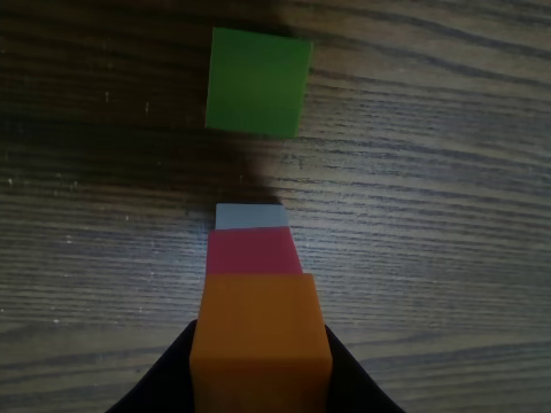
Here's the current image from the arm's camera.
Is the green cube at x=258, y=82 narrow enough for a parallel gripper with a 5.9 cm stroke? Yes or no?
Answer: yes
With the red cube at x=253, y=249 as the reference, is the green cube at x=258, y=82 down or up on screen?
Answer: up
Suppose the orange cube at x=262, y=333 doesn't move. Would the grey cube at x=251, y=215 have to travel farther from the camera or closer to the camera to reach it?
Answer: closer
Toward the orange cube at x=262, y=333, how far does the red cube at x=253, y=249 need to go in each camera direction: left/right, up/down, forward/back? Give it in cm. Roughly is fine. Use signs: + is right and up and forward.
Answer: (+0, -1, -3)
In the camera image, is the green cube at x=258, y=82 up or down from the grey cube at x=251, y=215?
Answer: up
